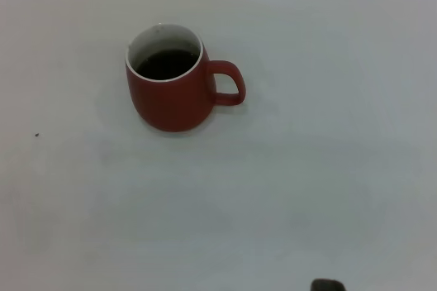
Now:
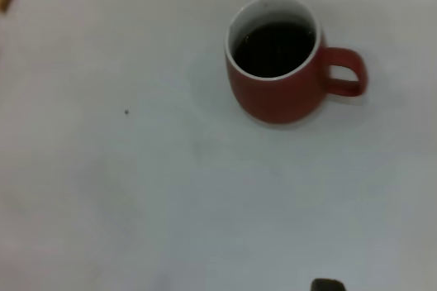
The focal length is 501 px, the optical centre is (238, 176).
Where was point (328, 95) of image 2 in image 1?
[215, 107]
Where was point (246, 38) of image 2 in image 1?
[143, 61]
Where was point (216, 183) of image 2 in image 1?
[124, 184]
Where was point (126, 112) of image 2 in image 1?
[37, 135]
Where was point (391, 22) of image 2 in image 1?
[260, 55]
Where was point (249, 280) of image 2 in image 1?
[159, 260]
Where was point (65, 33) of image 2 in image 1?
out of view
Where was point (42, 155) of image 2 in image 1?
out of view
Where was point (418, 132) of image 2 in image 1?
[289, 131]
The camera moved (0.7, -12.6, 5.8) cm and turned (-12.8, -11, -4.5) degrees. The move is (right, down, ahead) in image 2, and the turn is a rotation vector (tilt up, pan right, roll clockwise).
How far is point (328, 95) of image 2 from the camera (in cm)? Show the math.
In image 1: (215, 107)
Lens distortion: small
With the camera's turn undone = (215, 107) rotated by (12.8, 11, 4.5) degrees = (324, -12)
Disparity in y = -12 - 95 = -107 px
Pixels from centre = -12 - 176 = -188 px
Depth = (focal length × move down - pixels from centre × move ahead) / disparity = (501 × (-12.6) - (-188) × 5.8) / (-107) = (-6312.6 - (-1090.4)) / (-107) = -5222.2 / (-107) = 48.8 cm
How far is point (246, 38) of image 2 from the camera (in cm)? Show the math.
In image 1: (143, 61)
Lens distortion: small
With the camera's turn undone = (143, 61) rotated by (12.8, 11, 4.5) degrees = (251, -66)
Disparity in y = -66 - 38 = -104 px
Pixels from centre = -66 - 176 = -242 px
Depth = (focal length × move down - pixels from centre × move ahead) / disparity = (501 × (-12.6) - (-242) × 5.8) / (-104) = (-6312.6 - (-1403.6)) / (-104) = -4909 / (-104) = 47.2 cm
